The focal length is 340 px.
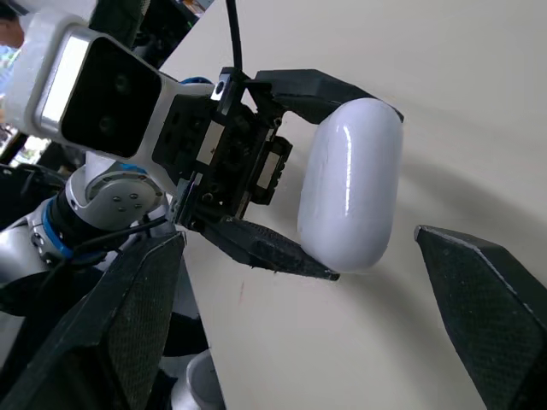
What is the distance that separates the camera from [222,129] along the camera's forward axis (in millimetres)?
154

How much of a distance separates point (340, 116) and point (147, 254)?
0.225 ft

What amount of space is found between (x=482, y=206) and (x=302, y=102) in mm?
109

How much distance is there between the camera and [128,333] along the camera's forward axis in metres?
0.06

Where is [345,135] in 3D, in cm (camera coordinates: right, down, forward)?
(2.1, -2.1, 9.9)

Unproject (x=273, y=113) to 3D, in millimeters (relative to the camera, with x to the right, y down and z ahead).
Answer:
(-1, -48, 172)

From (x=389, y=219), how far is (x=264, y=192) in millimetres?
100

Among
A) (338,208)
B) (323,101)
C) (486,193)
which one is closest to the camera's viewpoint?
(338,208)

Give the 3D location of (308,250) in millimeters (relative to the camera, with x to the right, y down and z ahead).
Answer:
(11, 15, 114)

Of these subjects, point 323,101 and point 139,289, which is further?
point 323,101

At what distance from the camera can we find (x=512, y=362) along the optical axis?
0.204 feet

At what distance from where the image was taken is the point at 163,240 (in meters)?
0.09

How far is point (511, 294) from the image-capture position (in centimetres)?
6.2

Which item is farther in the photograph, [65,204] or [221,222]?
[65,204]

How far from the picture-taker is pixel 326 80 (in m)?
0.13

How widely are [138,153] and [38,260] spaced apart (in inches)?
8.58

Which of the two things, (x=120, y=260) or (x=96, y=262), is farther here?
(x=96, y=262)

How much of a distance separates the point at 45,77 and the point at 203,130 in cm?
6.1

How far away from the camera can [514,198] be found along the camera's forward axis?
165 mm

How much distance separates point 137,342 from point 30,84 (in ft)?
0.33

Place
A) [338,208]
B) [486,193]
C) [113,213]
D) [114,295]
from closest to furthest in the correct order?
[114,295] < [338,208] < [486,193] < [113,213]

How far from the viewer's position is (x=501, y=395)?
6.5 cm

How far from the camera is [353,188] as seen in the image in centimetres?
9.6
